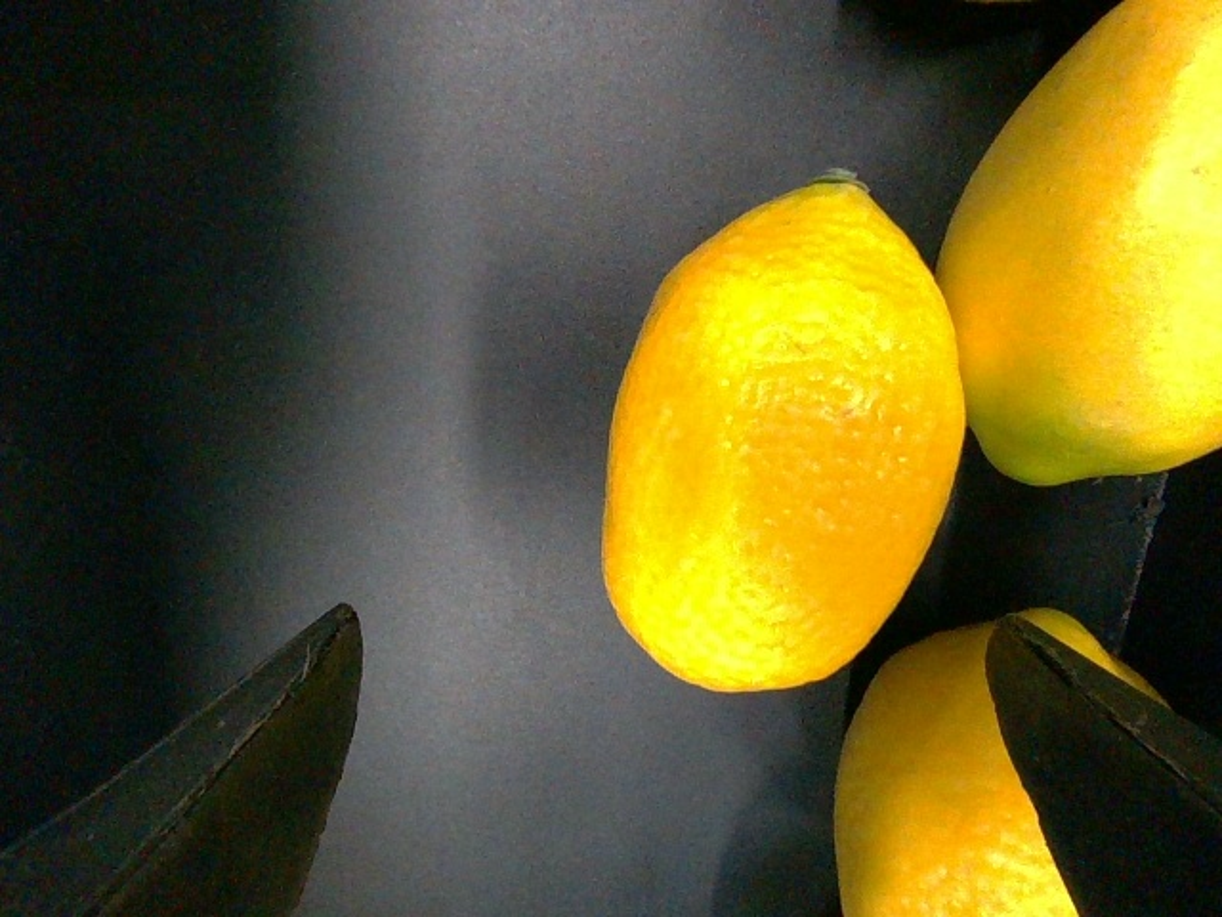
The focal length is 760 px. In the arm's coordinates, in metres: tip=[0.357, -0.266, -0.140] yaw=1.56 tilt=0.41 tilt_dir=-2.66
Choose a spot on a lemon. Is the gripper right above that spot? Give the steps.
Lemon: at (785, 440)
Spot straight below the gripper: (679, 612)
Error right in the image ≈ 0.014 m
Error up in the image ≈ 0.025 m
Image right, in the arm's axes = (cos(yaw), sin(yaw)) = (cos(1.56), sin(1.56)) = (0.011, 1.000)
Image up, in the arm's axes = (-sin(yaw), cos(yaw)) = (-1.000, 0.011)
Move = error right × image right + error up × image up = 0.014 × (0.011, 1.000) + 0.025 × (-1.000, 0.011) = (-0.025, 0.014) m
New position = tip + move = (0.357, -0.266) + (-0.025, 0.014) = (0.332, -0.252) m
Distance to move = √((-0.025)² + 0.014²) = 0.029 m
Lined up (within 0.02 m)? 0.029 ≥ 0.02, so no
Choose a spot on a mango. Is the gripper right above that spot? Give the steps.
Mango: at (1089, 249)
Spot straight below the gripper: (679, 612)
Error right in the image ≈ 0.051 m
Error up in the image ≈ 0.052 m
Image right, in the arm's axes = (cos(yaw), sin(yaw)) = (cos(1.56), sin(1.56)) = (0.011, 1.000)
Image up, in the arm's axes = (-sin(yaw), cos(yaw)) = (-1.000, 0.011)
Move = error right × image right + error up × image up = 0.051 × (0.011, 1.000) + 0.052 × (-1.000, 0.011) = (-0.051, 0.052) m
New position = tip + move = (0.357, -0.266) + (-0.051, 0.052) = (0.306, -0.214) m
Distance to move = √((-0.051)² + 0.052²) = 0.073 m
Lined up (within 0.02 m)? 0.073 ≥ 0.02, so no
